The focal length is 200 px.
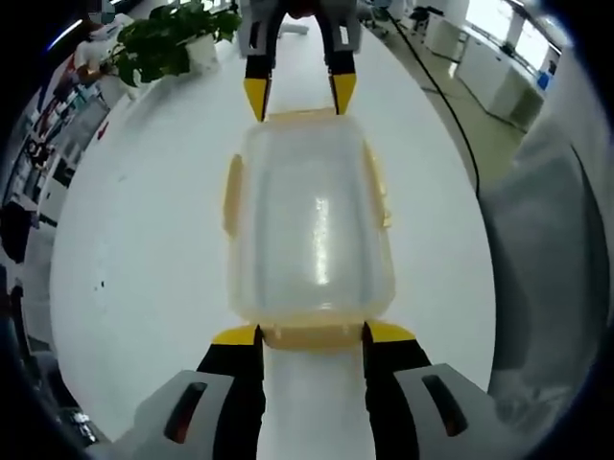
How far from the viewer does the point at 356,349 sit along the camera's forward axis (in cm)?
16.7

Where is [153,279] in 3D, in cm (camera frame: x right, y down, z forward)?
(-20.7, 6.3, 19.9)

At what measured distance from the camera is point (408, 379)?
5.0cm

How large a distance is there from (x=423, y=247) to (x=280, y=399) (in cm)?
21.9

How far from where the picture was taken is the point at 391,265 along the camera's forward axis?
0.190 meters

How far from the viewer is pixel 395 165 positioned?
0.230m

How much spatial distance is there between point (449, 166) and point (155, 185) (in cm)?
44.2

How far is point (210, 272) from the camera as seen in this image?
20.0 cm

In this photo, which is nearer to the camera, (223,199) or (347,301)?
(347,301)

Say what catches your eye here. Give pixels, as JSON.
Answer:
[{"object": "clear plastic container", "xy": [309, 225]}, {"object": "white table", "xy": [134, 259]}, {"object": "potted plant", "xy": [168, 39]}]

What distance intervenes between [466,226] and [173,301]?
36.7 cm

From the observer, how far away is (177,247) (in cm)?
21.1

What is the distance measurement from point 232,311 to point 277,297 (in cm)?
5.3

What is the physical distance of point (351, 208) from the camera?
0.208 metres

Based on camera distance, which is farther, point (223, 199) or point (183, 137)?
point (183, 137)

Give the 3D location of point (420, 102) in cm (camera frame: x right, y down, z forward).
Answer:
(19.8, -23.4, 27.6)

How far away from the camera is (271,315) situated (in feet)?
0.580

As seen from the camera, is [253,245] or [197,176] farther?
[197,176]
